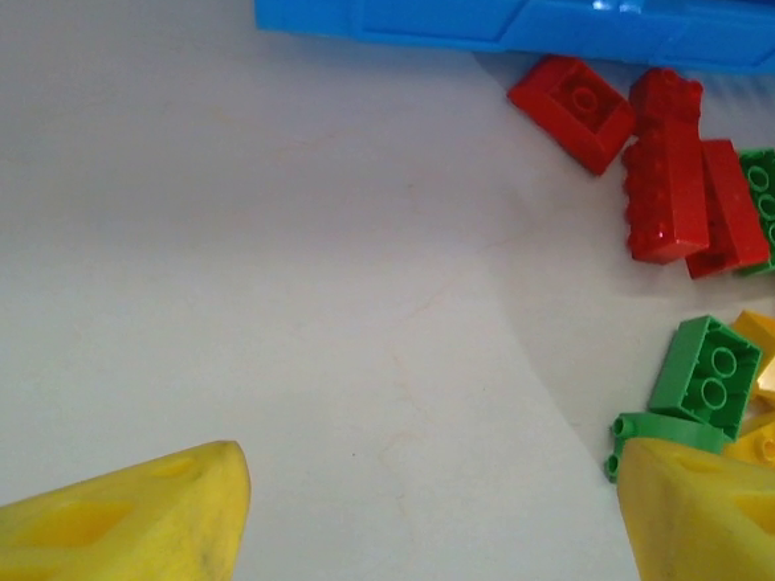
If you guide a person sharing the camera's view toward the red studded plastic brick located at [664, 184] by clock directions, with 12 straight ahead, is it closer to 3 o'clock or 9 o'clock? 3 o'clock
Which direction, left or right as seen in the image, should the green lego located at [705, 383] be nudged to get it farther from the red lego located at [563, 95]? right
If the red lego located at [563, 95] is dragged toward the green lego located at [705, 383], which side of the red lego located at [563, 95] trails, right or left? left
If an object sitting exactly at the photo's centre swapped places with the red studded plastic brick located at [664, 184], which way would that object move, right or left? right
